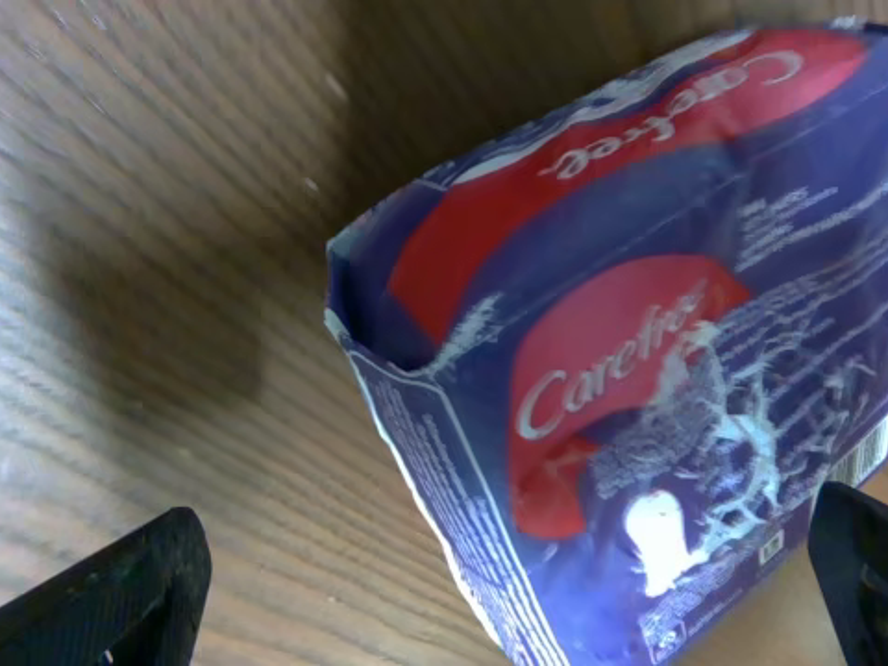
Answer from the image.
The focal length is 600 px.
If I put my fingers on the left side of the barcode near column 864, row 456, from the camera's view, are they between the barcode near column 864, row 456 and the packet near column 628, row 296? yes
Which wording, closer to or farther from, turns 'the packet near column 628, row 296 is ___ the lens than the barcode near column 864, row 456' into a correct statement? closer to
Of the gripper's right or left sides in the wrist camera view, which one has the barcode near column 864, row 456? right
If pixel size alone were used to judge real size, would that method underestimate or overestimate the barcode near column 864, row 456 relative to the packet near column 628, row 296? underestimate
